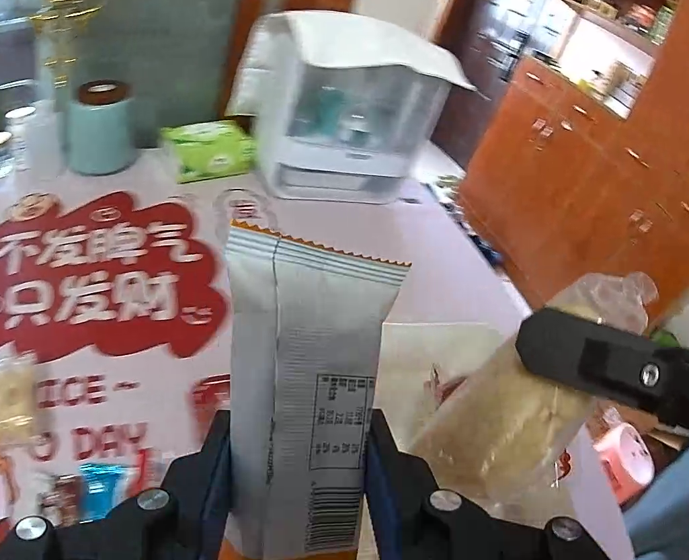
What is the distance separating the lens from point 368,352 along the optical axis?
0.10m

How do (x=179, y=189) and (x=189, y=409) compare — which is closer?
(x=189, y=409)

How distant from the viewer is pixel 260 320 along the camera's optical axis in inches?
3.77

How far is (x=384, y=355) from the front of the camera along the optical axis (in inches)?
16.93

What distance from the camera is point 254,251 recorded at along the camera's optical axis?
0.325 ft

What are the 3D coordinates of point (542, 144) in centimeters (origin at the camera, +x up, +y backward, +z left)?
(68.4, -182.9, -99.9)

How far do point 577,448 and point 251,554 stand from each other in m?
0.55

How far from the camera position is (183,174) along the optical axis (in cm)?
58.3

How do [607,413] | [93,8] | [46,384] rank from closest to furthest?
[46,384] → [93,8] → [607,413]

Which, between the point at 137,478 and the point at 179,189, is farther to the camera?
the point at 179,189

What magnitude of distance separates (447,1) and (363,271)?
3313 mm

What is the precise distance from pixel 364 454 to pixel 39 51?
0.73 metres

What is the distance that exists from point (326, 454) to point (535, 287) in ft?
6.85

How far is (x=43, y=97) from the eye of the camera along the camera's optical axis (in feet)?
1.66

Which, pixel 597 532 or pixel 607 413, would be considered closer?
pixel 597 532

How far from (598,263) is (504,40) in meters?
1.79

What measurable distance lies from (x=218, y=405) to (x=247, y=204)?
13.22 inches

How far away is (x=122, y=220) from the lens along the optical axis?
0.50 meters

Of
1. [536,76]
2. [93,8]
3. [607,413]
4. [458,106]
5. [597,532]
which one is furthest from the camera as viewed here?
[458,106]

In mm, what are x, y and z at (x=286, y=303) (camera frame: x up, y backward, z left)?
(-6, -97, 14)

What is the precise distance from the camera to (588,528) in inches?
15.48

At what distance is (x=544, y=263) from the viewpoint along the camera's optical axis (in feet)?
6.19

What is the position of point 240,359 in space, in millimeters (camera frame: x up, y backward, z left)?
(-19, -95, 25)
